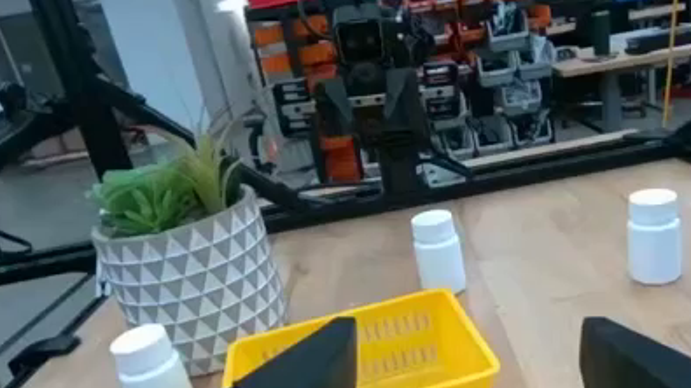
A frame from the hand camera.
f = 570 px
Operator: Give an estimate of the distance between the surface at (340, 116) and the surface at (516, 60). In m, please. Just the number.
Robot: 1.85
Operator: The surface at (516, 60) — depth (m)? Just the number.
Robot: 2.22
Operator: How far is the surface at (572, 299) from where the picture was taken (m)? Just the number.
Robot: 0.43
Operator: What's the camera's distance to the surface at (310, 62) (m)? Just the number.
Robot: 2.72
Operator: the depth at the surface at (516, 25) (m)? Just the number.
Robot: 2.19
